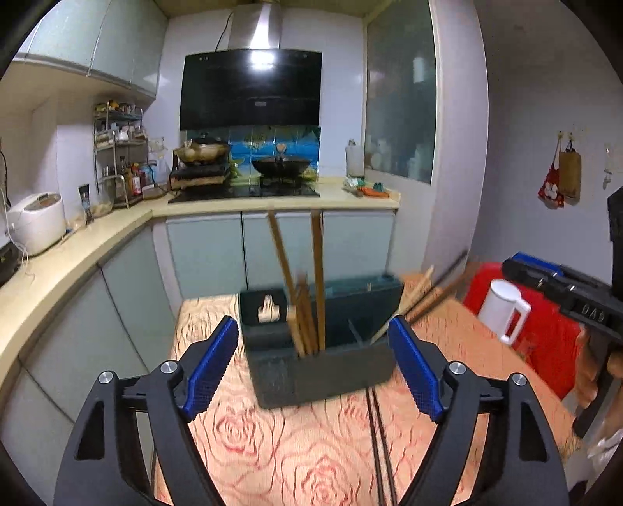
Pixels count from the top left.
- What distance separates the surface at x=436, y=99 from the surface at x=393, y=239?
- ~730 millimeters
- Which is farther out, the surface at x=232, y=245 or the surface at x=436, y=99?
- the surface at x=232, y=245
- Looking at this photo, is the surface at x=346, y=297 or the surface at x=377, y=89 farther from where the picture was taken?
- the surface at x=377, y=89
- Quick one: depth of the surface at x=385, y=373?
- ~318 millimeters
